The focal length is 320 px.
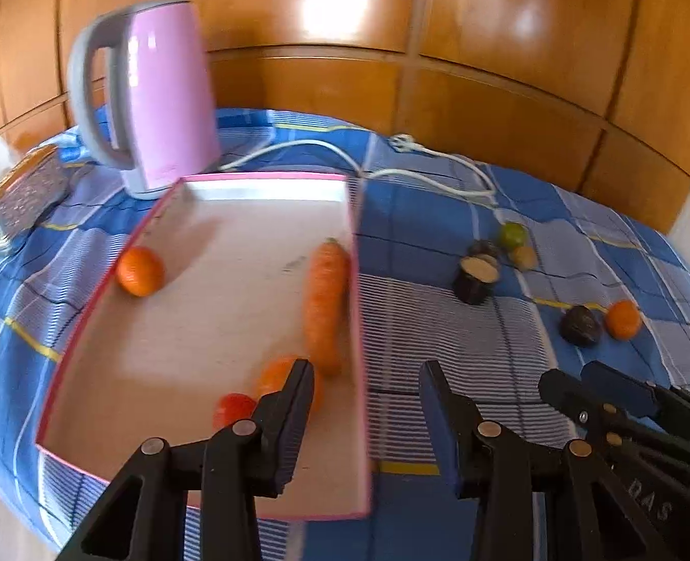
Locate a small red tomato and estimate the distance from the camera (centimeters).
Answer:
(232, 407), 13.5 centimeters

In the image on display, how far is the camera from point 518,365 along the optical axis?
0.641 feet

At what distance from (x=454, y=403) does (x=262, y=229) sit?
0.234m

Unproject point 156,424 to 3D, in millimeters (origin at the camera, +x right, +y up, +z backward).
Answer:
(-108, -81, -142)

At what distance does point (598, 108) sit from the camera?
0.358m

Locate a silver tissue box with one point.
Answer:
[15,192]

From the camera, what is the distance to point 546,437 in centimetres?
15.2

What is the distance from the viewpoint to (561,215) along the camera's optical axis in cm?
37.2

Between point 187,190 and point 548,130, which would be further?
point 548,130

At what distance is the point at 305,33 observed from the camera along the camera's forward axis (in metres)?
0.366

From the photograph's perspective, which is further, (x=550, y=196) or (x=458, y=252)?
(x=550, y=196)

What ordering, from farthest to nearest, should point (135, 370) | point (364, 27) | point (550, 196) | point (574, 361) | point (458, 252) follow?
1. point (550, 196)
2. point (364, 27)
3. point (458, 252)
4. point (574, 361)
5. point (135, 370)

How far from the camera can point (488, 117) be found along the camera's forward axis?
42.3cm

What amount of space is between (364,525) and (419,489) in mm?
35

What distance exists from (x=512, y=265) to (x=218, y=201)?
0.310m

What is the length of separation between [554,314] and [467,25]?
422mm

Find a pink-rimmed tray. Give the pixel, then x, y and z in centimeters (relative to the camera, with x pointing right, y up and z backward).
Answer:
(199,317), at (-10.1, -2.5, -20.0)

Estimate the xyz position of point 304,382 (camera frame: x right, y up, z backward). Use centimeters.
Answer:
(-1.4, -3.5, -10.3)

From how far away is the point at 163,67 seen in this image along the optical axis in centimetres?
23.1

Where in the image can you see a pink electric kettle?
(155,92)

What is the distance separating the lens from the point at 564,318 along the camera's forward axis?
21.8 cm

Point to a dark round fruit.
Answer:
(579, 326)

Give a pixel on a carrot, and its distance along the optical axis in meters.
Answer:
[324, 305], 0.190 meters
